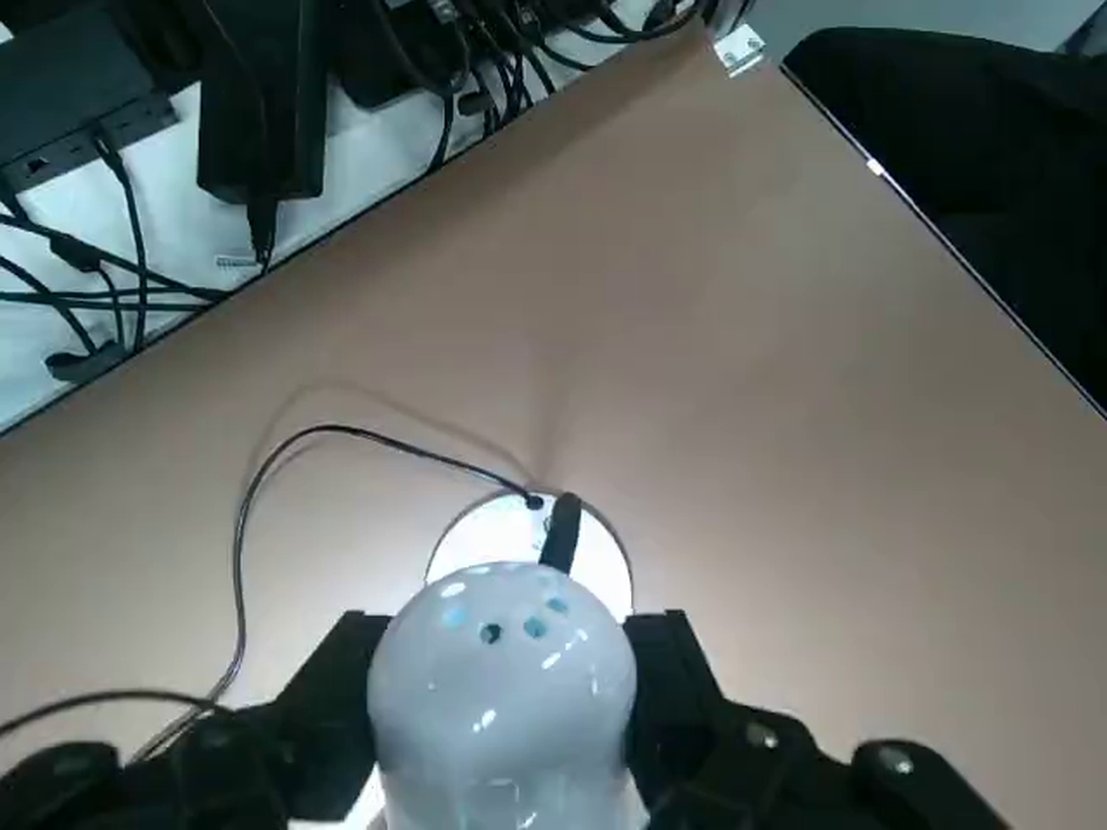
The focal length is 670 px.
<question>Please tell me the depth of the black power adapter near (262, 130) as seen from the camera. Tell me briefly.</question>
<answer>467mm, roughly.</answer>
